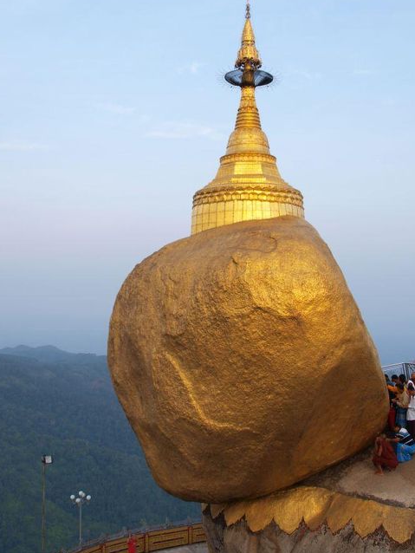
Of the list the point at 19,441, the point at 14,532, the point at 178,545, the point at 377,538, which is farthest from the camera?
the point at 19,441

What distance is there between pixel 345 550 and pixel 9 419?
3155 inches

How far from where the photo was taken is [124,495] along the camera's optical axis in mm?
63900

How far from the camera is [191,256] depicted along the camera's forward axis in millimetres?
7021

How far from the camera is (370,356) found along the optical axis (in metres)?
6.88

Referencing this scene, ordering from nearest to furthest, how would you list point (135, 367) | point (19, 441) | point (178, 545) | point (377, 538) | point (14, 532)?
point (377, 538), point (135, 367), point (178, 545), point (14, 532), point (19, 441)

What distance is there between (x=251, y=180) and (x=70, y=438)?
71.4 meters

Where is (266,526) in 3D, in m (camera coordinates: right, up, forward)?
(0.74, -3.13, 7.19)

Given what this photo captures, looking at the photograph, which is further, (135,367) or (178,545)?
(178,545)

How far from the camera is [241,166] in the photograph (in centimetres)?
1563

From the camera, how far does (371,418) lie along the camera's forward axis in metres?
7.44

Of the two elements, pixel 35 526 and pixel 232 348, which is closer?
pixel 232 348

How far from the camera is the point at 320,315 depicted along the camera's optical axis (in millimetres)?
6414

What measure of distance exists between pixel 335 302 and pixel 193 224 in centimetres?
969

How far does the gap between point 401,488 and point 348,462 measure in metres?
0.96

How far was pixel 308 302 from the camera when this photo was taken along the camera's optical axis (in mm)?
6345

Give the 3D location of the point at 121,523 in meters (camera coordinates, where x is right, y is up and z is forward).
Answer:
(-8.72, -25.12, 57.86)

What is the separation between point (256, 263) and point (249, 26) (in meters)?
14.0

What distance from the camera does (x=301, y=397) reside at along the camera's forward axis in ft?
21.6

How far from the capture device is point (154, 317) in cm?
699

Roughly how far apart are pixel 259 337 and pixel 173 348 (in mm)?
1054

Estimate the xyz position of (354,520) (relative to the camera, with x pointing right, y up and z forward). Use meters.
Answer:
(1.65, -2.74, 6.47)
